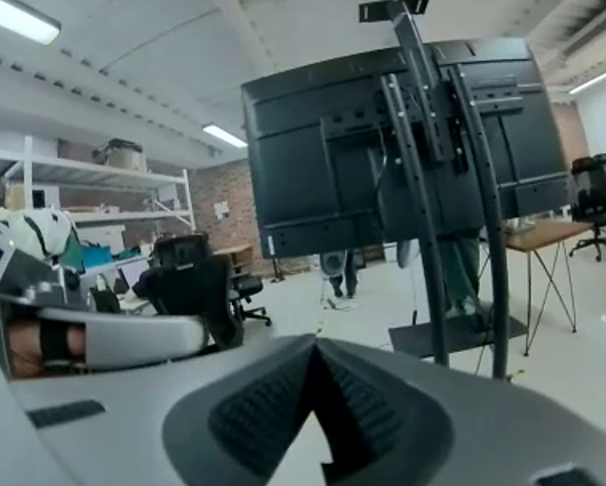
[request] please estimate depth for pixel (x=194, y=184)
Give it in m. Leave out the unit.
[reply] 4.53
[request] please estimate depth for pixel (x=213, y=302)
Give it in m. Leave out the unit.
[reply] 1.45
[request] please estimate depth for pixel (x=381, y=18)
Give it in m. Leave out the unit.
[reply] 0.64
